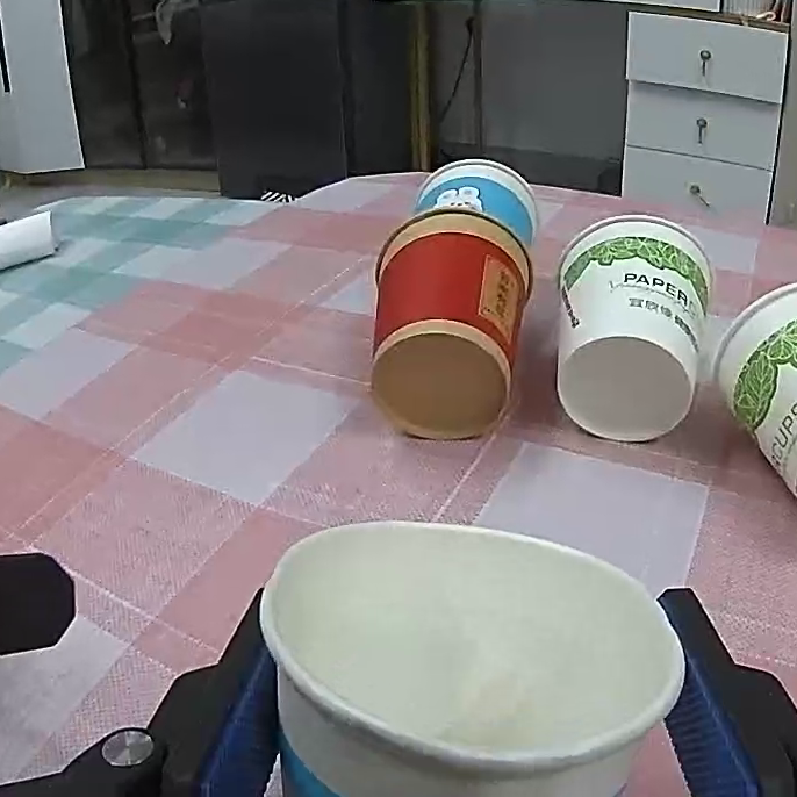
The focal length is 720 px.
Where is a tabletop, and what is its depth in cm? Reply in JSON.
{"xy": [164, 445], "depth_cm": 29.3}
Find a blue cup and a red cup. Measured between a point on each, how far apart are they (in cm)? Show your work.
Blue cup: at (454, 782), depth ≈ 7.6 cm
Red cup: at (449, 346), depth ≈ 26.3 cm
Difference across the image ≈ 7.3 cm
Depth difference = 26.3 - 7.6 = 18.7 cm
Total distance = √(difference across the image² + depth difference²) = √(7.3² + 18.7²) = 20.1 cm
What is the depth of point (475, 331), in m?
0.265
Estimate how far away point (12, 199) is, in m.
2.384
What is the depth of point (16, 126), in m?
2.397
